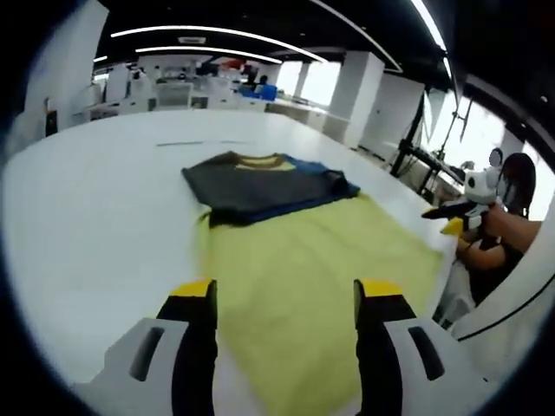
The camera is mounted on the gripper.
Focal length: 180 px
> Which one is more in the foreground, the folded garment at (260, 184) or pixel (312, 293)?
I'd say pixel (312, 293).
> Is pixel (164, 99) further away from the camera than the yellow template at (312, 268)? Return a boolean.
true
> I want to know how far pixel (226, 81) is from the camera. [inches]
Depth: 72.7 in.
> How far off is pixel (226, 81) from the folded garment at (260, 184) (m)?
They're about 2.254 m apart.
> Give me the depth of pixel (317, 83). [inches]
About 186.7 in.
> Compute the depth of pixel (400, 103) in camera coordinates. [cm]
Depth: 346.7 cm.
